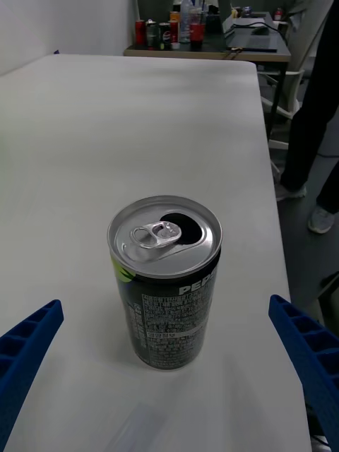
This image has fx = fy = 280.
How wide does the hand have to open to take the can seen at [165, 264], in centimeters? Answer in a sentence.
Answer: Width-wise, the can seen at [165, 264] comes in at 4.8 cm.
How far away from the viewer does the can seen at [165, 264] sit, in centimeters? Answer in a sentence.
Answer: In camera coordinates, the can seen at [165, 264] has a depth of 11.5 cm.
